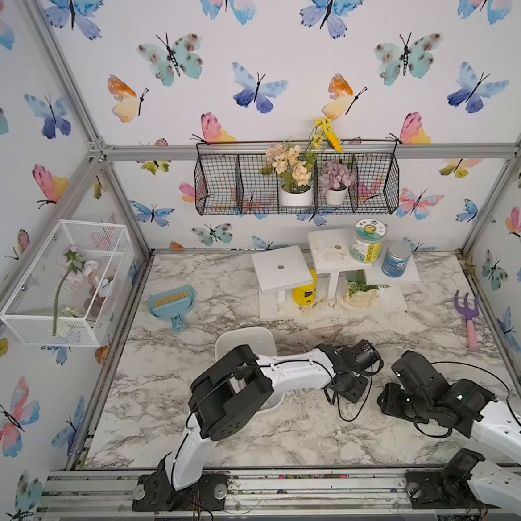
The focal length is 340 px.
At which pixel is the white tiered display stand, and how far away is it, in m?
(321, 274), 0.885 m
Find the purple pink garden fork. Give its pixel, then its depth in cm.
(469, 314), 106.3 cm
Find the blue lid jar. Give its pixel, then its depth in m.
(394, 262), 0.908 m
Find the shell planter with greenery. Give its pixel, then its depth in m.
(358, 294), 0.999 m
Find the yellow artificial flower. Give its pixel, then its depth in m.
(324, 124), 0.828 m
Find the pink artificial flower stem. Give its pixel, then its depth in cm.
(77, 267), 76.9 cm
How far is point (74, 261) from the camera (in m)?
0.761
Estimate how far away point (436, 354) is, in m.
0.979
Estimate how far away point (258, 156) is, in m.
0.949
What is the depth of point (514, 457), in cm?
50.9
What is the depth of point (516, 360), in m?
1.014
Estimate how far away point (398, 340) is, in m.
1.006
